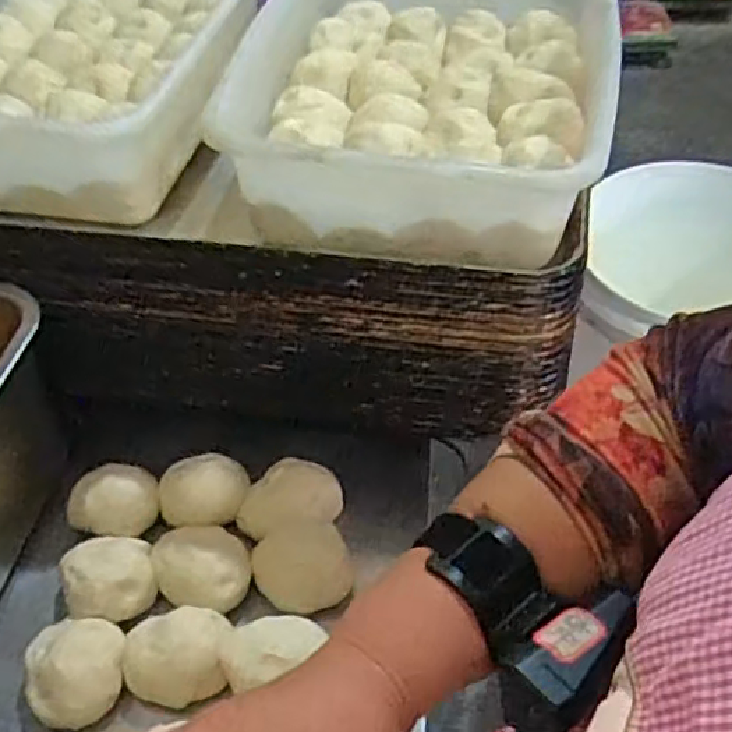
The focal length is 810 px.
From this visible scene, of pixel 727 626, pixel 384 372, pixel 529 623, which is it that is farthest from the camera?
pixel 384 372

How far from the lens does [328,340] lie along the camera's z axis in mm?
633

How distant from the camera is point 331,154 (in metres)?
0.537

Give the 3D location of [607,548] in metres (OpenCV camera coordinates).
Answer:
(0.102, 0.078, 0.334)

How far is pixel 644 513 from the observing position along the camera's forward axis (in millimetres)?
336

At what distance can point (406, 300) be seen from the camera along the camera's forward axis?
0.598 meters

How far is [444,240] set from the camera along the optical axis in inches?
22.79

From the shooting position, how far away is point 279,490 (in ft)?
2.035

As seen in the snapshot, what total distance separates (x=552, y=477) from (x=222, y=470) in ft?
1.143

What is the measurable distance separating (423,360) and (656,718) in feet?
1.335

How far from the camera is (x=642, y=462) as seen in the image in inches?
13.53

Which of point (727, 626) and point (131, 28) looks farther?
point (131, 28)

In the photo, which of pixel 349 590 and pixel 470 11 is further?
pixel 470 11

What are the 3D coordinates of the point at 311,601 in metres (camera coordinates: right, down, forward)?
(-0.039, 0.172, 0.568)

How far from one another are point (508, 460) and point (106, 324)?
0.391m

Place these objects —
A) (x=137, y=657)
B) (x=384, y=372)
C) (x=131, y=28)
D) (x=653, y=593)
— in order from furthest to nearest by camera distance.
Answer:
1. (x=131, y=28)
2. (x=384, y=372)
3. (x=137, y=657)
4. (x=653, y=593)

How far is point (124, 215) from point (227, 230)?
0.262ft

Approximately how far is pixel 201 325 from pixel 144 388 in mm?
80

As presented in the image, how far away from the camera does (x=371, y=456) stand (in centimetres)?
69.9

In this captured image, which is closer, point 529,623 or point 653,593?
point 653,593

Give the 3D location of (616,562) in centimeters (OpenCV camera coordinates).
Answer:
(10.7, 8.4, 33.4)

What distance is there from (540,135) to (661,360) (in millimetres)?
306

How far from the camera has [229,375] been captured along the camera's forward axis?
66.6 cm
